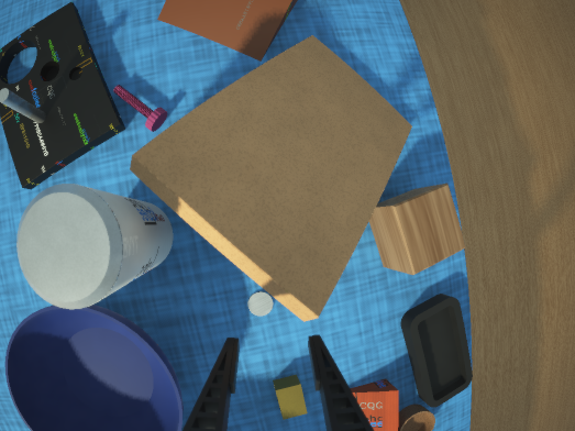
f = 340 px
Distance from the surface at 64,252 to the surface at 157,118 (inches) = 5.8
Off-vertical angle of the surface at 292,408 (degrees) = 90
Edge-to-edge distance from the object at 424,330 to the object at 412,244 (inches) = 1.9
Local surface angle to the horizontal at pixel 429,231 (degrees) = 0
